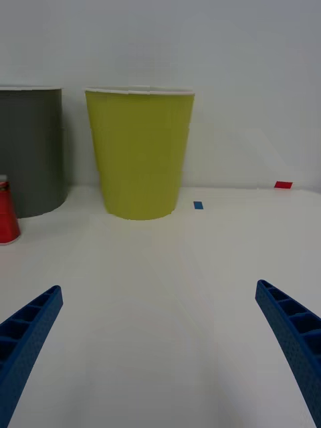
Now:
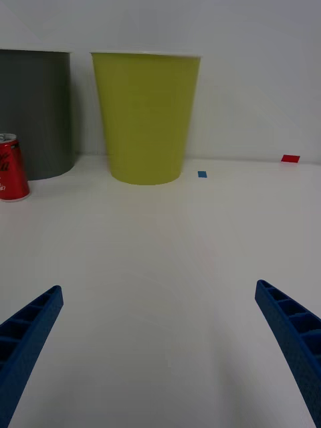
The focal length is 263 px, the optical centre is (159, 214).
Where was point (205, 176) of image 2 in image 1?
[201, 207]
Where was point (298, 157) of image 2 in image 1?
[291, 183]
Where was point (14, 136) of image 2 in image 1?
[4, 177]
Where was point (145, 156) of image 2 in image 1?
[141, 192]
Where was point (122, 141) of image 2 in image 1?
[117, 177]
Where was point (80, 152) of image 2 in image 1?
[73, 183]
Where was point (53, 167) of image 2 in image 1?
[45, 203]
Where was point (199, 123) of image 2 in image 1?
[193, 152]
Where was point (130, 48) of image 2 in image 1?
[122, 81]
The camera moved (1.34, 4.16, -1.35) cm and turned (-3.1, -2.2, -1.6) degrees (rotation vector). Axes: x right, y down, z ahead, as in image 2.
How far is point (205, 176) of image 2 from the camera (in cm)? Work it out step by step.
In image 1: (201, 207)
Lens distortion: small
Corrected for the turn = (201, 207) rotated by (3.1, 2.2, 1.6) degrees = (212, 194)
Shift in y = 194 - 176 = 18 px
Pixels from centre = 194 - 214 = -20 px
Depth = (focal length × move down - pixels from centre × move ahead) / shift = (263 × 4.16 - (-20) × (-1.35)) / 18 = (1094.08 - 27) / 18 = 1067.08 / 18 = 59.3 cm
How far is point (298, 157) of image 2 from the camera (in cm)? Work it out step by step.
In image 1: (291, 183)
Lens distortion: small
Corrected for the turn = (291, 183) rotated by (3.1, 2.2, 1.6) degrees = (306, 172)
Shift in y = 172 - 157 = 15 px
Pixels from centre = 172 - 214 = -42 px
Depth = (focal length × move down - pixels from centre × move ahead) / shift = (263 × 4.16 - (-42) × (-1.35)) / 15 = (1094.08 - 56.7) / 15 = 1037.38 / 15 = 69.2 cm
